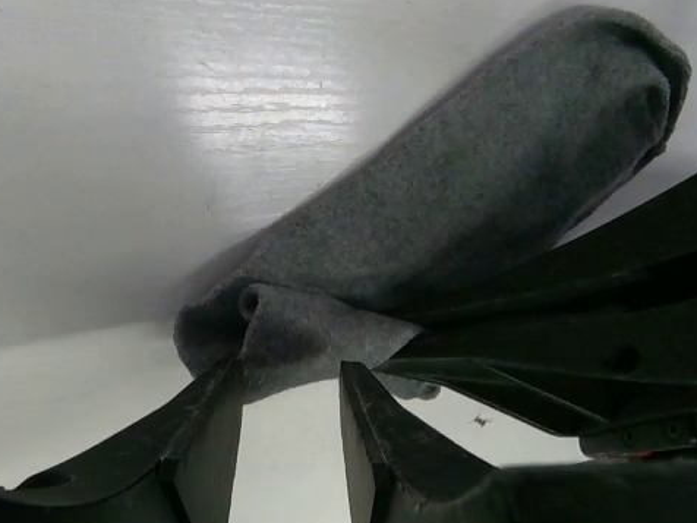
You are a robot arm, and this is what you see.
The photo places the grey sock at (517, 153) at a depth of 17.8 cm.
The lateral move that lines the hand up with the grey sock at (517, 153) is 7.0 cm right.
